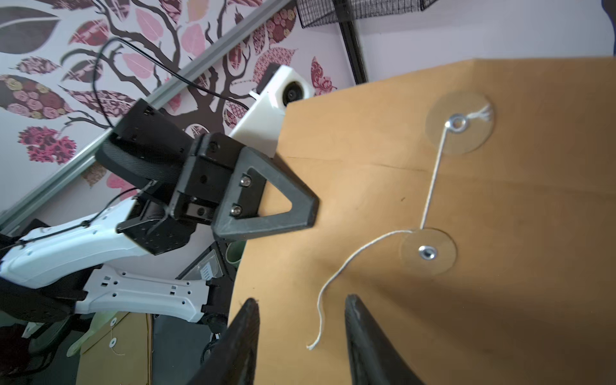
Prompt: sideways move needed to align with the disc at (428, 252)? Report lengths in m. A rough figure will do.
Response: Probably 0.05 meters to the right.

